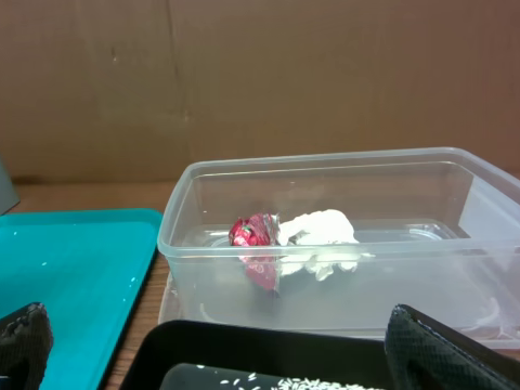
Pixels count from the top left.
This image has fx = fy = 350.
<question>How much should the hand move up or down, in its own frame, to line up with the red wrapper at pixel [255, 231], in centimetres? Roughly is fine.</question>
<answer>down 13 cm</answer>
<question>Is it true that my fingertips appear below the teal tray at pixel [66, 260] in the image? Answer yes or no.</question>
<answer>yes</answer>
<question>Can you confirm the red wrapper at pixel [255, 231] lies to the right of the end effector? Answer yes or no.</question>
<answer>yes</answer>
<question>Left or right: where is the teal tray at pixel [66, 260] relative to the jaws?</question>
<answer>left</answer>
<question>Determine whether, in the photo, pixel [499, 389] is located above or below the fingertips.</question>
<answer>below</answer>
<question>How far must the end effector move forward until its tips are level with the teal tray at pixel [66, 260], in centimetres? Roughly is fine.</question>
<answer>30 cm</answer>
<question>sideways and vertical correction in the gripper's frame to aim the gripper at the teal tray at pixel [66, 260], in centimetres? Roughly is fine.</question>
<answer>left 19 cm, down 19 cm</answer>
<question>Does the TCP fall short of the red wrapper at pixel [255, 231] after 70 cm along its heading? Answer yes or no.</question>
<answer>no</answer>
